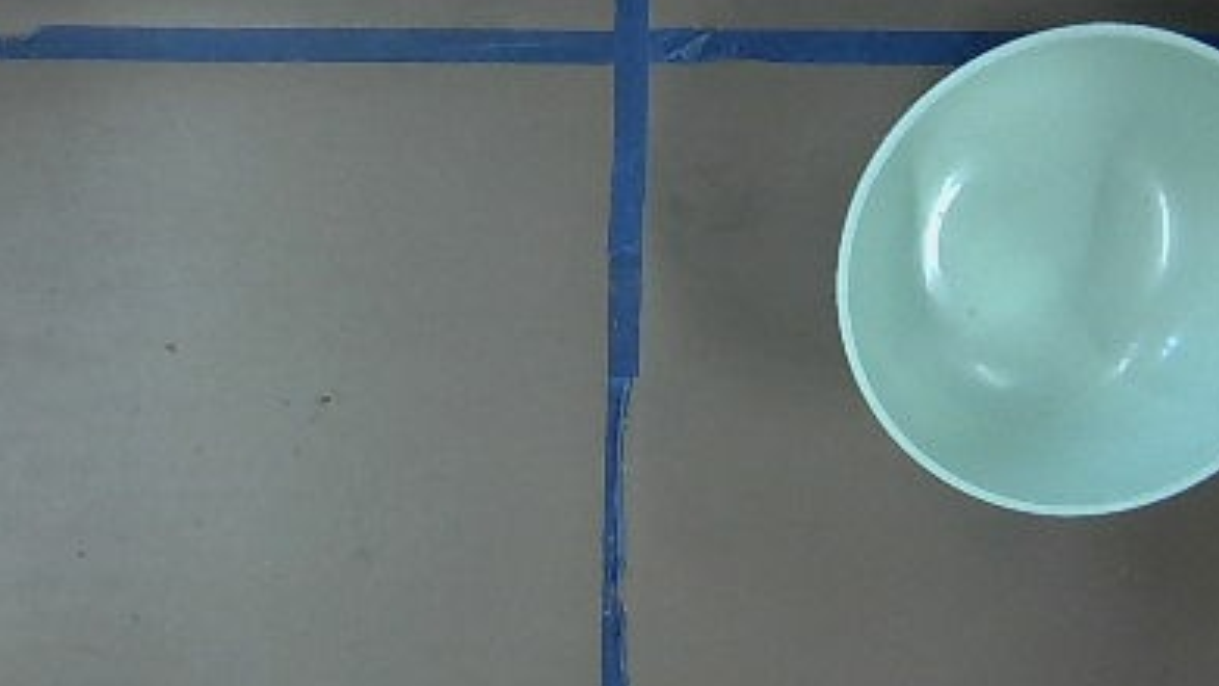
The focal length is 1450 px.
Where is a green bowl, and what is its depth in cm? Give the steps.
Location: (1092, 238)
Edges: (1086, 26), (1086, 512)
Apparent size = 512 - 26 = 486 px
True size ≈ 13.4 cm
Depth = focal length × true size / apparent size = 1450 × 13.4 / 486 = 40.0 cm
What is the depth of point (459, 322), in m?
0.45
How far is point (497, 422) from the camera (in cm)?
45.6
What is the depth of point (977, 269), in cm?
44.4
